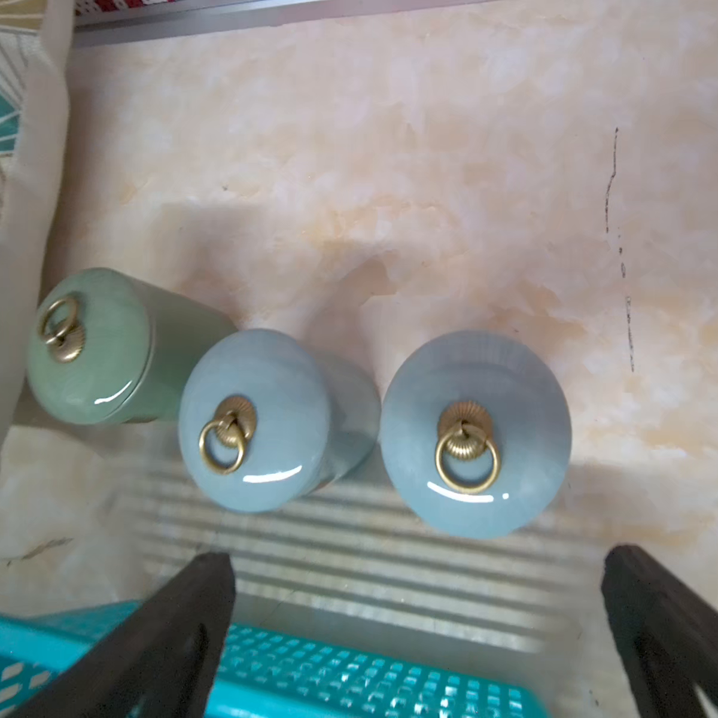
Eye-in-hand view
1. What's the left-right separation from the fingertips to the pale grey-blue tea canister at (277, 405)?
left: 6.4 cm
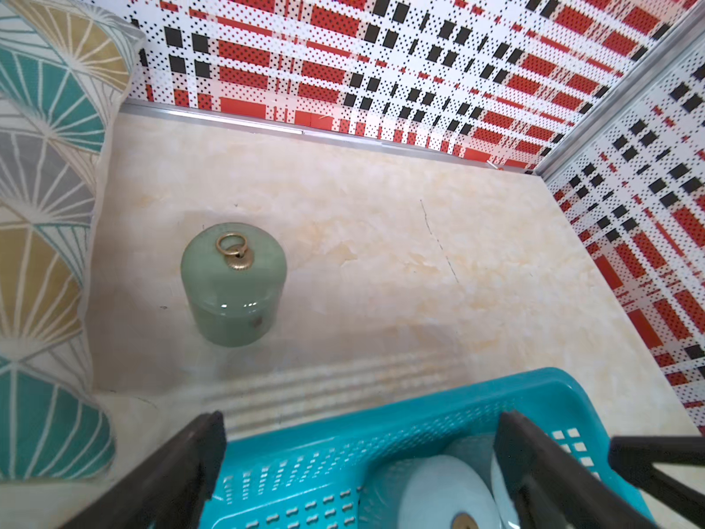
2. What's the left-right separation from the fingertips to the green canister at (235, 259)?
left: 9.7 cm
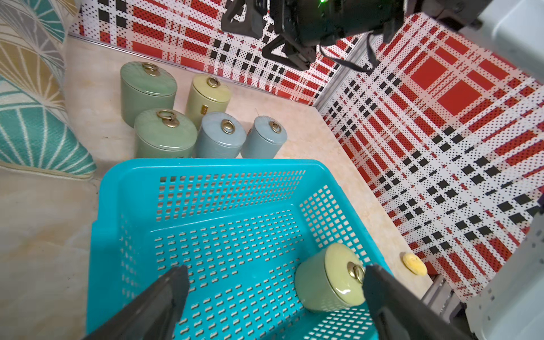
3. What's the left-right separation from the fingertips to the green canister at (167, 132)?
left: 15.0 cm
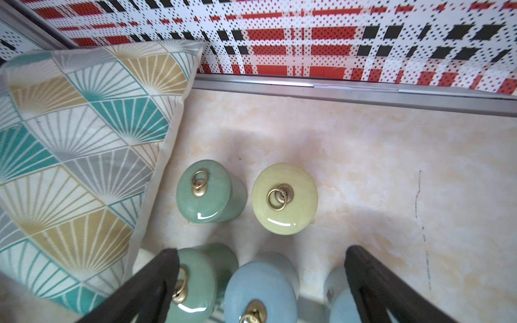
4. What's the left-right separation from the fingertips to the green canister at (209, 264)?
left: 6.3 cm
